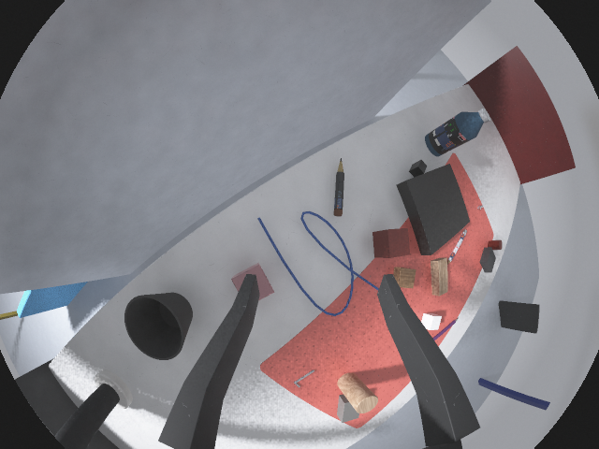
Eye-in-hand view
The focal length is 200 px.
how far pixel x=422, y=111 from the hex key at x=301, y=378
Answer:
My estimate is 678 mm.
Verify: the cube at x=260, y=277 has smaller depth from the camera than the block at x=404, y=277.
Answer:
Yes.
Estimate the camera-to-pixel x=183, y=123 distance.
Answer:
346 mm or so.
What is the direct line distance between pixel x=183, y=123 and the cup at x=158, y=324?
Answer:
About 388 mm.
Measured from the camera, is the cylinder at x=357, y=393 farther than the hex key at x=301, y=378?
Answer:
No.
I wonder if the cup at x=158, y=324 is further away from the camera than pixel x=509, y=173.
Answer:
No.
